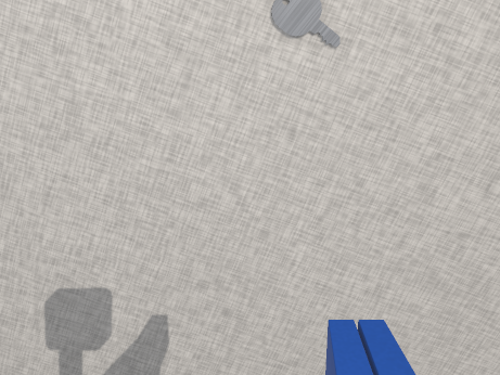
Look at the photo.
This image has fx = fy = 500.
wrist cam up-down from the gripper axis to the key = 5.6 cm up
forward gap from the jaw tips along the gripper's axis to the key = 22.9 cm
